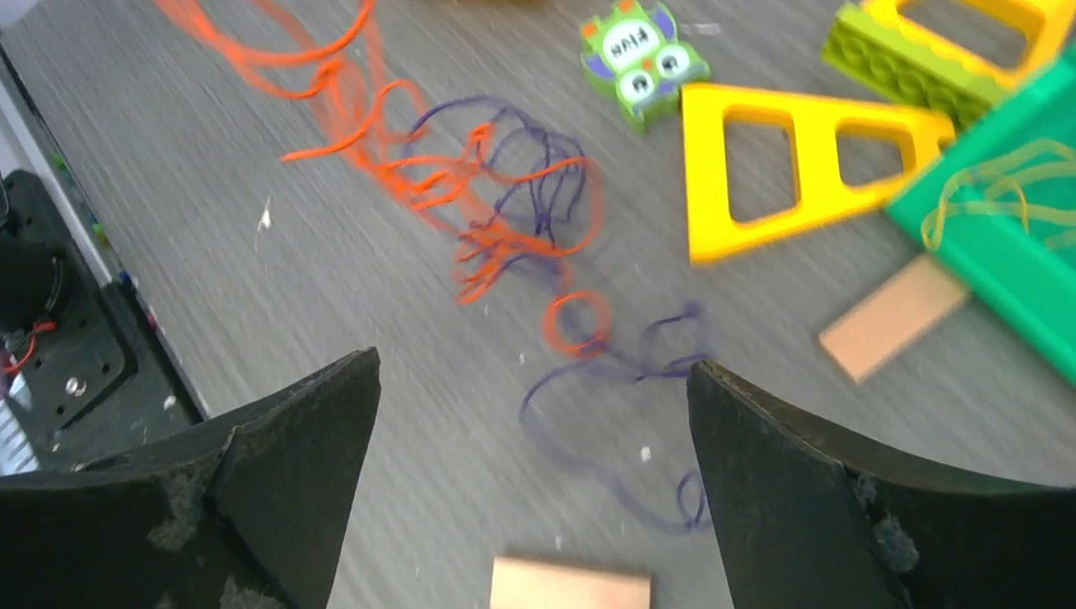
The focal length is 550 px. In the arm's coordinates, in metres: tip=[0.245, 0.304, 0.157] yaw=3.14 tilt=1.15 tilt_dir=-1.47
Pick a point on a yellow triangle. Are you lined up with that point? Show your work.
Yellow triangle: at (787, 159)
Where the gripper would land if lowered straight down: (598, 406)
Error right in the picture ≈ 0.103 m
Error up in the picture ≈ 0.126 m
Picture right, in the arm's axes = (cos(yaw), sin(yaw)) = (cos(3.14), sin(3.14)) = (-1.000, 0.002)
Picture up, in the arm's axes = (-sin(yaw), cos(yaw)) = (-0.002, -1.000)
Move = error right · picture right + error up · picture up = 0.103 · (-1.000, 0.002) + 0.126 · (-0.002, -1.000) = (-0.103, -0.126) m
New position = tip + move = (0.245, 0.304) + (-0.103, -0.126) = (0.142, 0.178) m
Length of the move = √((-0.103)² + (-0.126)²) = 0.163 m
Lined up (within 0.02 m)? 0.163 ≥ 0.02, so no
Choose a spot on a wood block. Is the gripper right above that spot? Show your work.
Wood block: at (895, 317)
Where the gripper would land if lowered straight down: (598, 406)
Error right in the picture ≈ 0.139 m
Error up in the picture ≈ 0.037 m
Picture right, in the arm's axes = (cos(yaw), sin(yaw)) = (cos(3.14), sin(3.14)) = (-1.000, 0.002)
Picture up, in the arm's axes = (-sin(yaw), cos(yaw)) = (-0.002, -1.000)
Move = error right · picture right + error up · picture up = 0.139 · (-1.000, 0.002) + 0.037 · (-0.002, -1.000) = (-0.139, -0.037) m
New position = tip + move = (0.245, 0.304) + (-0.139, -0.037) = (0.106, 0.267) m
Length of the move = √((-0.139)² + (-0.037)²) = 0.144 m
Lined up (within 0.02 m)? 0.144 ≥ 0.02, so no
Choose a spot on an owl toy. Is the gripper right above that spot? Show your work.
Owl toy: at (641, 57)
Where the gripper would land if lowered straight down: (598, 406)
Error right in the picture ≈ 0.031 m
Error up in the picture ≈ 0.185 m
Picture right, in the arm's axes = (cos(yaw), sin(yaw)) = (cos(3.14), sin(3.14)) = (-1.000, 0.002)
Picture up, in the arm's axes = (-sin(yaw), cos(yaw)) = (-0.002, -1.000)
Move = error right · picture right + error up · picture up = 0.031 · (-1.000, 0.002) + 0.185 · (-0.002, -1.000) = (-0.031, -0.185) m
New position = tip + move = (0.245, 0.304) + (-0.031, -0.185) = (0.214, 0.119) m
Length of the move = √((-0.031)² + (-0.185)²) = 0.188 m
Lined up (within 0.02 m)? 0.188 ≥ 0.02, so no
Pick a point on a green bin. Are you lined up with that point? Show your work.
Green bin: at (1003, 241)
Where the gripper would land if lowered straight down: (598, 406)
Error right in the picture ≈ 0.170 m
Error up in the picture ≈ 0.059 m
Picture right, in the arm's axes = (cos(yaw), sin(yaw)) = (cos(3.14), sin(3.14)) = (-1.000, 0.002)
Picture up, in the arm's axes = (-sin(yaw), cos(yaw)) = (-0.002, -1.000)
Move = error right · picture right + error up · picture up = 0.170 · (-1.000, 0.002) + 0.059 · (-0.002, -1.000) = (-0.170, -0.059) m
New position = tip + move = (0.245, 0.304) + (-0.170, -0.059) = (0.075, 0.245) m
Length of the move = √((-0.170)² + (-0.059)²) = 0.180 m
Lined up (within 0.02 m)? 0.180 ≥ 0.02, so no
